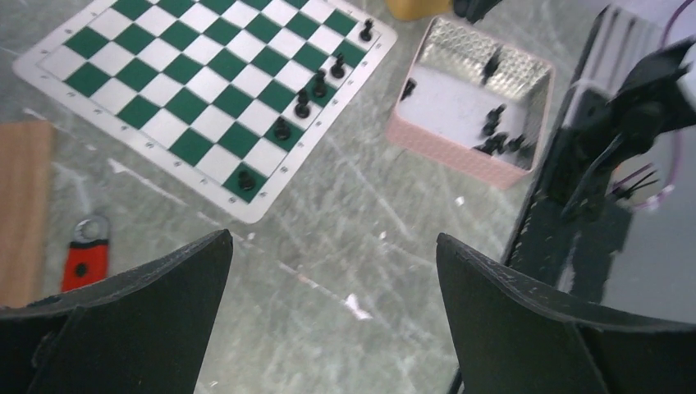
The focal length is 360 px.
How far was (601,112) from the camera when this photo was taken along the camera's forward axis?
1.399ft

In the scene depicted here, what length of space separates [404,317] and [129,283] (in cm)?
32.3

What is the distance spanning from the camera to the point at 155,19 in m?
0.444

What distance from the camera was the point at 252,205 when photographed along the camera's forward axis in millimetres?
385

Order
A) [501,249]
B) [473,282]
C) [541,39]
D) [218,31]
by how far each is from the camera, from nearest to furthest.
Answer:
[473,282] → [501,249] → [218,31] → [541,39]

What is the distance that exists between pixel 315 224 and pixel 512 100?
1.057 feet

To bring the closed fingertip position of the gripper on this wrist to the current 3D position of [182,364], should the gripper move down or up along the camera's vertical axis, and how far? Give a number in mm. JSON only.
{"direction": "down", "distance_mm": 33}

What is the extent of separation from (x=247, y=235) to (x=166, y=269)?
0.283 meters

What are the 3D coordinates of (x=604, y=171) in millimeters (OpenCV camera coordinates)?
(325, -34, 443)

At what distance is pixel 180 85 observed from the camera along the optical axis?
1.374 ft

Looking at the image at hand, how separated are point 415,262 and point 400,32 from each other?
32.2 centimetres

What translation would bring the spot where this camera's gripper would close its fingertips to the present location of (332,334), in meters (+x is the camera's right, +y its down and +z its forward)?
(-0.008, 0.119, 0.207)

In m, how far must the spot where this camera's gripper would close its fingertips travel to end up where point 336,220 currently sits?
0.246

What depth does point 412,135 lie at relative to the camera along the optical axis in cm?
40.7

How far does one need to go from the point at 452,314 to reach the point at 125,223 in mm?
355

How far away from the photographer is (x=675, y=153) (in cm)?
49.5

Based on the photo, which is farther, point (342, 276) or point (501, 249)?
point (501, 249)

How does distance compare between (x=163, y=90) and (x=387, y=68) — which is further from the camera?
(x=387, y=68)

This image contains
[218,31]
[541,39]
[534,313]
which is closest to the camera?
[534,313]

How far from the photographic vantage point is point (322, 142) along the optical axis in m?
0.423

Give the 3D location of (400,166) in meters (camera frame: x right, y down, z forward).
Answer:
(0.065, -0.040, 0.428)

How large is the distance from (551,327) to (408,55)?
0.477m

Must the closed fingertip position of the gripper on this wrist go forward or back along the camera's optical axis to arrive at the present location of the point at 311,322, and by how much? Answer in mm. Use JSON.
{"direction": "forward", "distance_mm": 208}

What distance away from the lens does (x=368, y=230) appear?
397mm

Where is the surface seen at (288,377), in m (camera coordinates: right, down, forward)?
(-0.056, 0.171, 0.338)

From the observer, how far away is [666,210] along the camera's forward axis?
1.512 ft

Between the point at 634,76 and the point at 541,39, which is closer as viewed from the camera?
the point at 634,76
